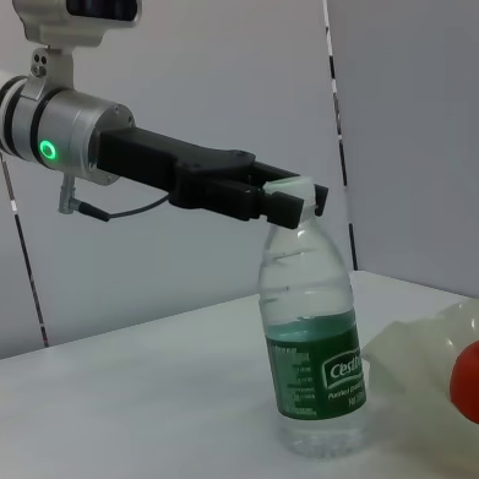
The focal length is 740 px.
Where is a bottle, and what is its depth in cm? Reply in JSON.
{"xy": [305, 297], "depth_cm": 45.4}
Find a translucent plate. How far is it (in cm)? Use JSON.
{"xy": [412, 355], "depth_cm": 52.5}
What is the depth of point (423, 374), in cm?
52.1
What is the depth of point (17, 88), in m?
0.499
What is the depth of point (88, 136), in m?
0.481
